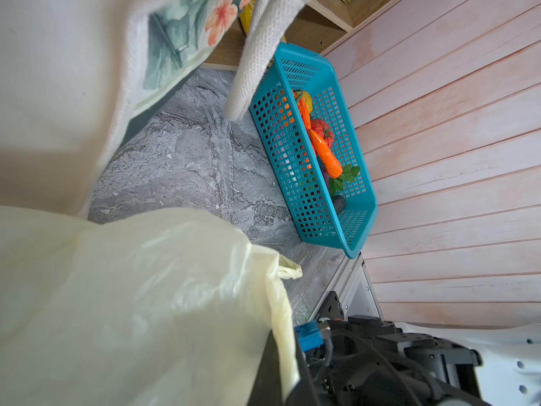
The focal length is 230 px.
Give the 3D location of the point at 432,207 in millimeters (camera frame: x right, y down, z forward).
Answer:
(401, 12, 541)

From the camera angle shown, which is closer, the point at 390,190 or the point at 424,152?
the point at 424,152

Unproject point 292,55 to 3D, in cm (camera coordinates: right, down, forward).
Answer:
(3.9, -23.6, 39.6)

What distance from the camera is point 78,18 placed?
0.078 metres

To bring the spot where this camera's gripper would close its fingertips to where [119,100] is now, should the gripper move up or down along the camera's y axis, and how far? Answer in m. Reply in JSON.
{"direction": "up", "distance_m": 0.091}

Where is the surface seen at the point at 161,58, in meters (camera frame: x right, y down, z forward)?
(-0.053, -0.066, 0.115)

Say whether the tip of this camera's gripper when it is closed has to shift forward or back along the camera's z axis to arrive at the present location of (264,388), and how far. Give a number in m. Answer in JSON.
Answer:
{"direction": "back", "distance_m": 0.029}

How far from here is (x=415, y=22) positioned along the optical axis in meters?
0.466

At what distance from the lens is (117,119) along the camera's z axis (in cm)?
10.2

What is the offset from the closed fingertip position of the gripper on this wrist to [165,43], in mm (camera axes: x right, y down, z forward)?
(-54, -125, 22)

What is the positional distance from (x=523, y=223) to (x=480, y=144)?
0.588 ft

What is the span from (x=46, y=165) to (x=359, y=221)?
49.5 centimetres

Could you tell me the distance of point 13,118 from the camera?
110mm

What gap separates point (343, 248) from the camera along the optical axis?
1.231ft

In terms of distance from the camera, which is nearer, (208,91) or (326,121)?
(208,91)

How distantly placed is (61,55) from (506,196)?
0.687 metres

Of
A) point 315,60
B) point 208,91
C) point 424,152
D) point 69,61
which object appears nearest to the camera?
point 69,61

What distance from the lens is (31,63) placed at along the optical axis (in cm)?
8.7

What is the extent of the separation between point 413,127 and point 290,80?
0.304 m

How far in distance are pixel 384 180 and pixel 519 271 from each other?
34.3 cm

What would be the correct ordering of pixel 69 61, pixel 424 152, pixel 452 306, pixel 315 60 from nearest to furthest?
pixel 69 61 → pixel 315 60 → pixel 424 152 → pixel 452 306

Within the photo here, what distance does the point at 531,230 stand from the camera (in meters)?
0.450

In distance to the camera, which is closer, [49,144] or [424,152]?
[49,144]

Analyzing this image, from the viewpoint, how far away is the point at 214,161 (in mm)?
345

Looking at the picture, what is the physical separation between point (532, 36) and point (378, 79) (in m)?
0.250

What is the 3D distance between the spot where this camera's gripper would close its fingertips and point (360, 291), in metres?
0.607

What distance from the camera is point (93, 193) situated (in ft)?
0.746
